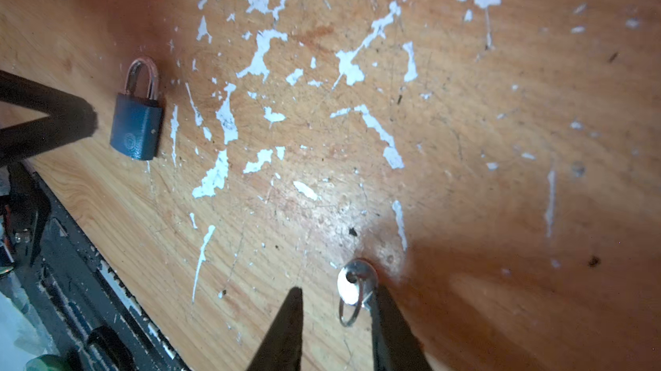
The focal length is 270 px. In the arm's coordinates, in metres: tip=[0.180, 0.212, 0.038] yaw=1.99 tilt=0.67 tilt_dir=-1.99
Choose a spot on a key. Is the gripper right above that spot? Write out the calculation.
Key: at (350, 287)
Where the gripper would land: (357, 275)
Gap right in the picture ≈ -0.003 m
Gap up in the picture ≈ -0.004 m
Picture right, in the arm's axes = (cos(yaw), sin(yaw)) = (cos(1.99), sin(1.99)) = (-0.407, 0.913)
Picture up, in the arm's axes = (-sin(yaw), cos(yaw)) = (-0.913, -0.407)
Move = gap right * picture right + gap up * picture up = -0.003 * (-0.407, 0.913) + (-0.004) * (-0.913, -0.407) = (0.005, -0.001) m
Goal = tip + move = (0.180, 0.212) + (0.005, -0.001) = (0.185, 0.211) m
Distance to move = sqrt(0.005^2 + (-0.001)^2) = 0.005 m
Lined up (within 0.02 m)? 0.005 < 0.02, so yes
